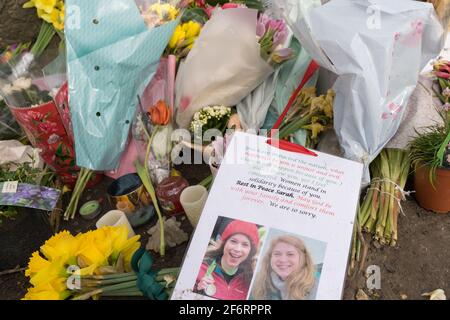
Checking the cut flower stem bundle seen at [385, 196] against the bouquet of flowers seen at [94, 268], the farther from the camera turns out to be the cut flower stem bundle.
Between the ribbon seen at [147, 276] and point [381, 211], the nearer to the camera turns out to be the ribbon seen at [147, 276].
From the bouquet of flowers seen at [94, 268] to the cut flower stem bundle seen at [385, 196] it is 55 centimeters.
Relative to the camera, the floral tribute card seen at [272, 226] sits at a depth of 97 centimeters.
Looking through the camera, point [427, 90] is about 131 centimeters away.
